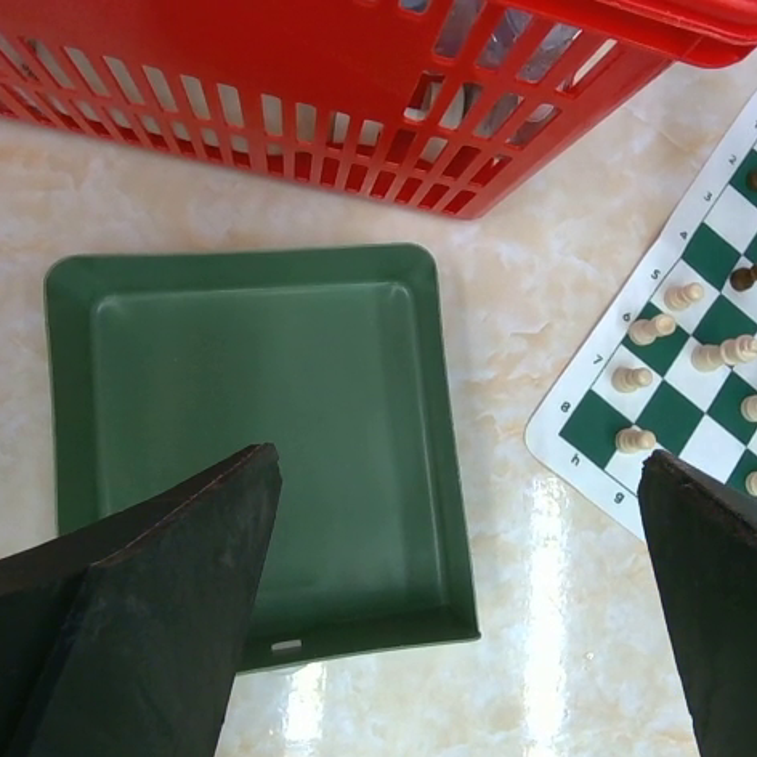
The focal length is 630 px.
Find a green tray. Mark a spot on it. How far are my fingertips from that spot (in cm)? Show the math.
Where the fingertips would meet: pixel (454, 466), depth ≈ 14.9 cm
Green tray: pixel (188, 360), depth ≈ 34.4 cm
Forward = object depth - fingertip depth = 34.4 - 14.9 = 19.5 cm
Right of the fingertips ≈ -14.6 cm
Down from the fingertips ≈ -3.3 cm
Straight-line distance = √(forward² + right² + down²) = √(19.5² + (-14.6)² + (-3.3)²) = 24.6 cm
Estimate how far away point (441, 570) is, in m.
0.357
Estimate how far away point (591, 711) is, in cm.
36.9
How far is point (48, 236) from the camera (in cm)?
33.8
